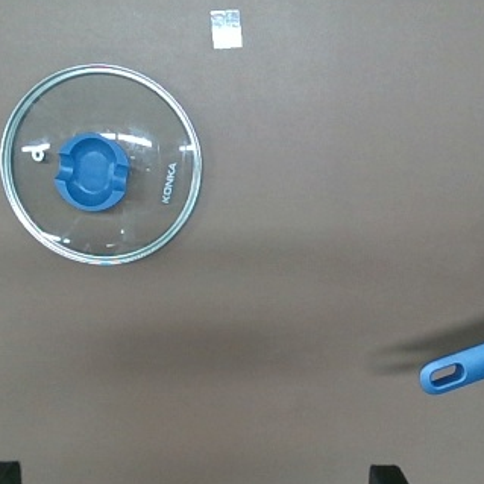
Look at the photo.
<question>Moving a pointer leftward across the image, is the small white tag at x=225, y=20 reached after the lid?</question>
<answer>No</answer>
<question>Scanning the photo from top to bottom, which of the small white tag at x=225, y=20 or the lid would you reach first?</question>
<answer>The small white tag</answer>
<question>Which sideways nudge to the lid is the risky one with the small white tag at x=225, y=20 nearby, right or left from the camera's view?</question>
<answer>Right</answer>
<question>Sorting the small white tag at x=225, y=20 and the lid by pixel row counted from the top, smallest first, which ends up first in the list: the lid or the small white tag at x=225, y=20?</question>
<answer>The small white tag</answer>
